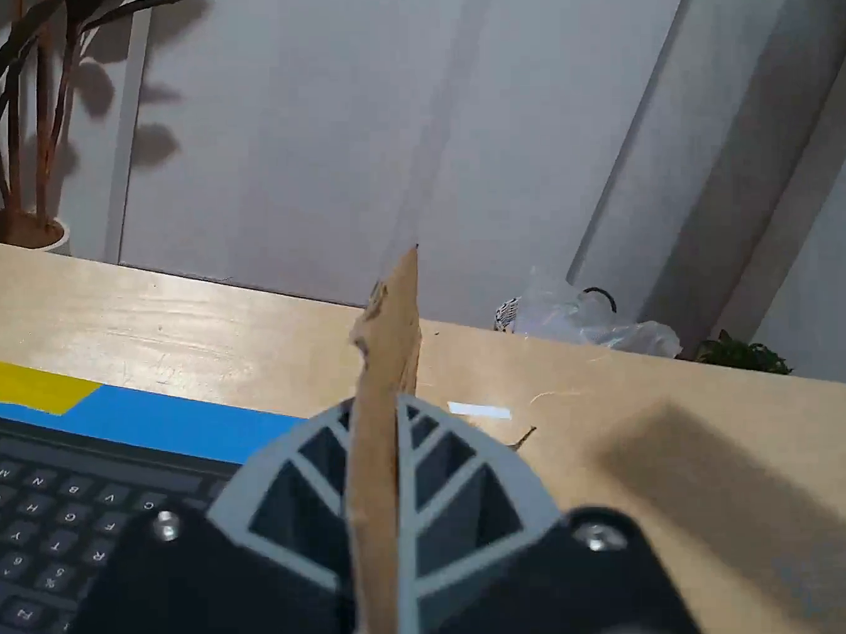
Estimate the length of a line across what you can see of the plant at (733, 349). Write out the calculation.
Actual size ≈ 25.3 cm
Opposite edges: (700, 344), (779, 356)
Size in pixels = √((779 − 700)² + (356 − 344)²) = 80 px
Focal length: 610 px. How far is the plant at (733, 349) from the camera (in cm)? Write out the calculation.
Distance from the camera = focal length × actual size ÷ size in pixels = 610 × 25.3 ÷ 80 = 192.9 cm
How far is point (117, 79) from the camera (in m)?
1.422
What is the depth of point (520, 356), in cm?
47.0
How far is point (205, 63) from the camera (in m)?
1.617
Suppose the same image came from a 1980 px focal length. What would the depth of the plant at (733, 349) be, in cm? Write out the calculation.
Distance from the camera = focal length × actual size ÷ size in pixels = 1980 × 25.3 ÷ 80 = 626.2 cm
